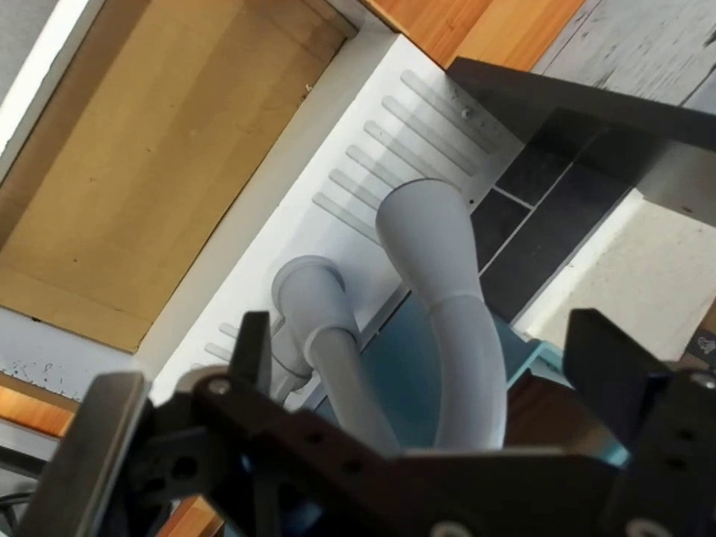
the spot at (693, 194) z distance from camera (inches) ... 9.1
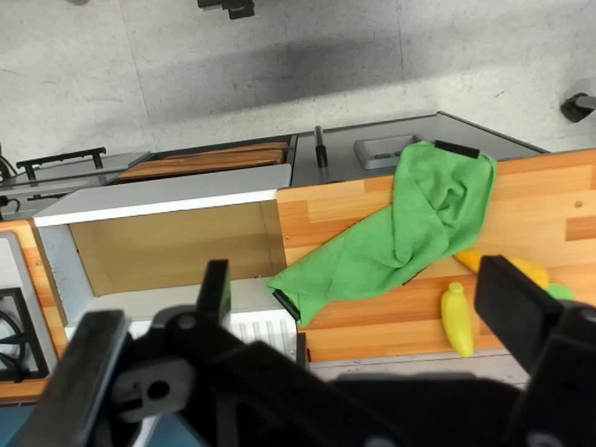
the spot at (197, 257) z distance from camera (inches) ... 26.7
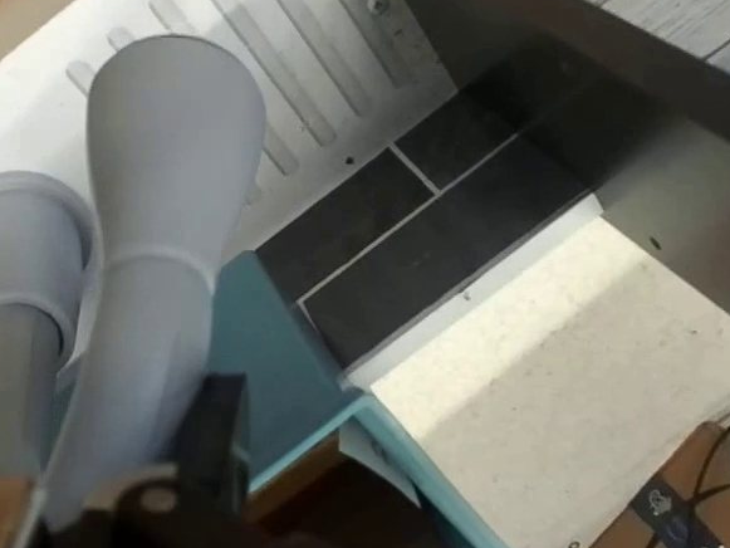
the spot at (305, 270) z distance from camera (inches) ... 13.2
